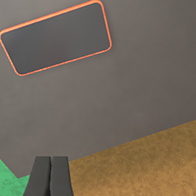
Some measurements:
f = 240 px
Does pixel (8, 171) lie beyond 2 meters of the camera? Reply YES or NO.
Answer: NO
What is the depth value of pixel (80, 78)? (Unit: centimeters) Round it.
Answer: I'd estimate 37 centimeters.
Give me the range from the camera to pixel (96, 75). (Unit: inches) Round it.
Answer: That's 15 inches.
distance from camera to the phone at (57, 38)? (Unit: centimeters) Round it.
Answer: That's 32 centimeters.
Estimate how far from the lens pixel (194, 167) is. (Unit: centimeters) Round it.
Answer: Roughly 69 centimeters from the viewpoint.
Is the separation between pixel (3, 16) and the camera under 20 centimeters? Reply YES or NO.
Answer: NO
